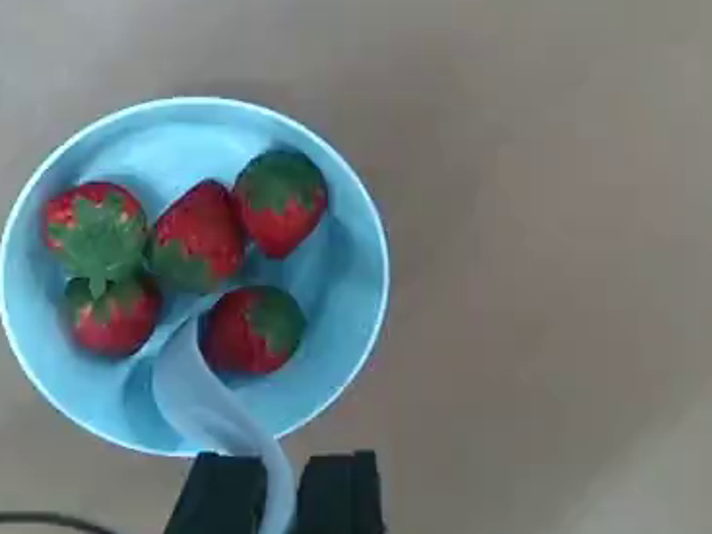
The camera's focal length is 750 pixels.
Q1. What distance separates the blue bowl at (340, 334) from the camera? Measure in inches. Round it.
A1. ~10 inches

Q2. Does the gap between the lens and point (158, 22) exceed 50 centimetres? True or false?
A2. False

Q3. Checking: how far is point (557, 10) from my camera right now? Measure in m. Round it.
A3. ~0.28 metres

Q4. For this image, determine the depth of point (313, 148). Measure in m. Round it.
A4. ~0.23 metres

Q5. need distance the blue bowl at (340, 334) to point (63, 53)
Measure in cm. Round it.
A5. ~13 centimetres

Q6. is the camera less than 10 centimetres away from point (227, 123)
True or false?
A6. False

